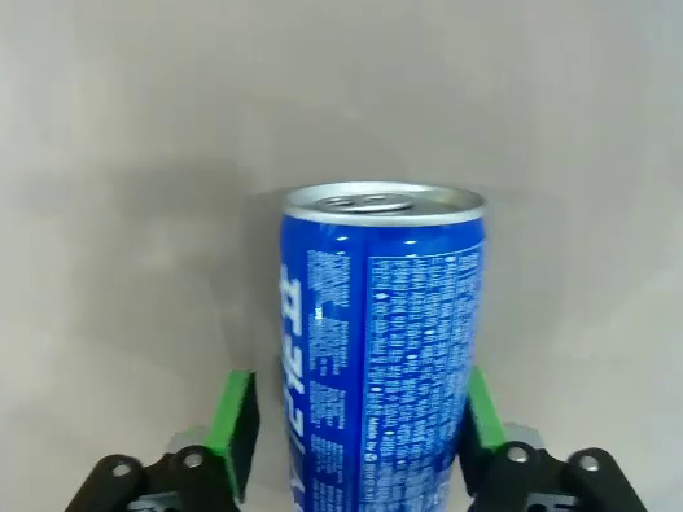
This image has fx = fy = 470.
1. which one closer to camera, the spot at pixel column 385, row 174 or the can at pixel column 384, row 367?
The can at pixel column 384, row 367, I think.
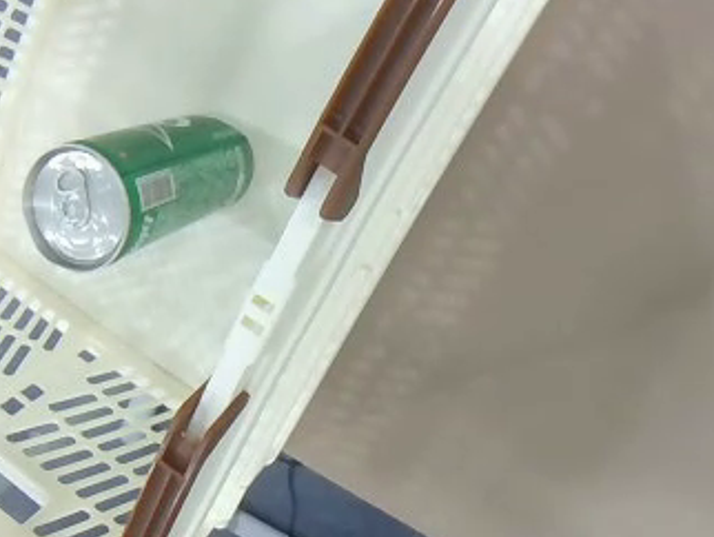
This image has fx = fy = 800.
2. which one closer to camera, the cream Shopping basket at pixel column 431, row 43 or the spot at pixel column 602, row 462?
The cream Shopping basket at pixel column 431, row 43, I think.
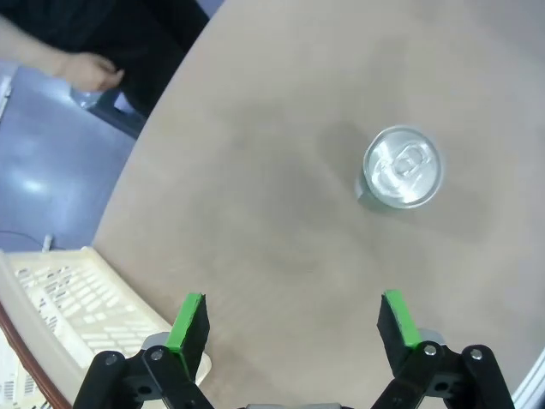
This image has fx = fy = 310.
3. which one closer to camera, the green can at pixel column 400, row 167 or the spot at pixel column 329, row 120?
The green can at pixel column 400, row 167, I think.
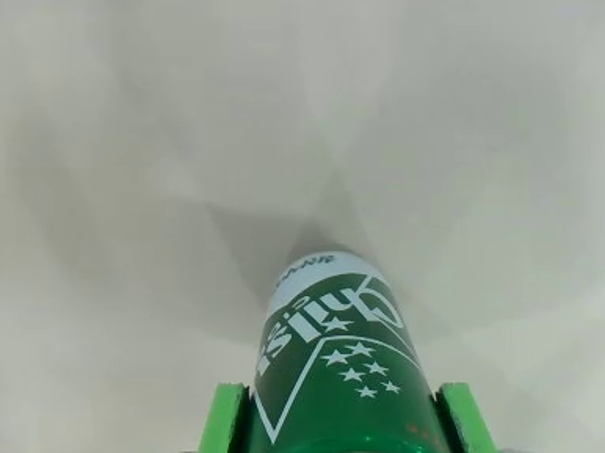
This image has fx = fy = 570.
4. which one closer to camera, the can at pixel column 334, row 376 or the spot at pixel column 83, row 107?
The can at pixel column 334, row 376, I think.
